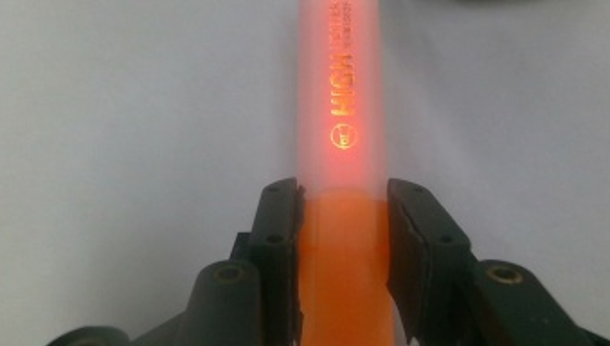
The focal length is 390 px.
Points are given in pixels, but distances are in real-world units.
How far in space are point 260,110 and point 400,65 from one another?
0.056 metres

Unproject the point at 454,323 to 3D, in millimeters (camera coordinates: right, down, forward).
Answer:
(28, 28, 71)

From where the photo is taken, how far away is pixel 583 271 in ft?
0.399

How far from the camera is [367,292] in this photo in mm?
80

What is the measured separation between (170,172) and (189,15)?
7.0 cm

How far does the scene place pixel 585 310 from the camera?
0.386 feet

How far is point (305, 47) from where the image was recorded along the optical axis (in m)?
0.099

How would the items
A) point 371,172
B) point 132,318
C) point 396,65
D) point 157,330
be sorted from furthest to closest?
point 396,65
point 132,318
point 371,172
point 157,330

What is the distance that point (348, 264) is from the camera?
0.263ft

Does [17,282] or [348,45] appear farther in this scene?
[17,282]

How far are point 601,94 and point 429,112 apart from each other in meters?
0.063

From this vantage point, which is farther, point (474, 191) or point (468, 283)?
point (474, 191)

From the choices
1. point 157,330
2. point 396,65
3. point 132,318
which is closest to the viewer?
point 157,330

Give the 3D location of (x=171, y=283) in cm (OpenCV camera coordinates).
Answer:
(-4.5, 3.7, 13.0)

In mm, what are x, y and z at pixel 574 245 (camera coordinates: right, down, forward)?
(87, 24, 124)

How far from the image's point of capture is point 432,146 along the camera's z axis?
0.139 m

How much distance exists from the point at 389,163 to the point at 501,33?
0.230 ft

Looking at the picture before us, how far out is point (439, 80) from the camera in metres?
0.148

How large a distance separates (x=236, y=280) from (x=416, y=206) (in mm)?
41

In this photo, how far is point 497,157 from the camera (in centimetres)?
13.6

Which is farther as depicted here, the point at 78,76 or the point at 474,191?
the point at 78,76

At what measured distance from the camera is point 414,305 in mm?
74

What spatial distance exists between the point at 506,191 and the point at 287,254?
0.095m
